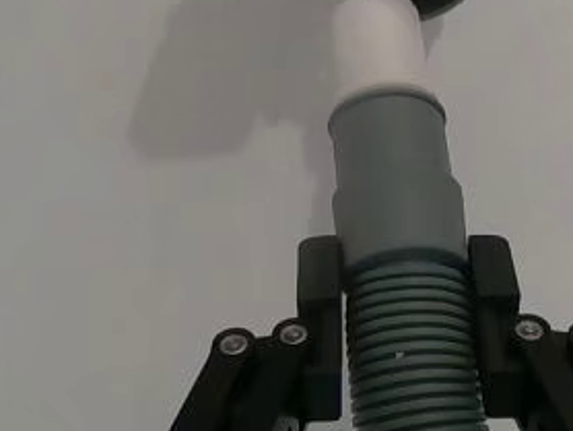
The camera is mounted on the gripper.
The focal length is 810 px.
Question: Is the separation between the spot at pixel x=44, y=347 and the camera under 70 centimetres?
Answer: Yes.

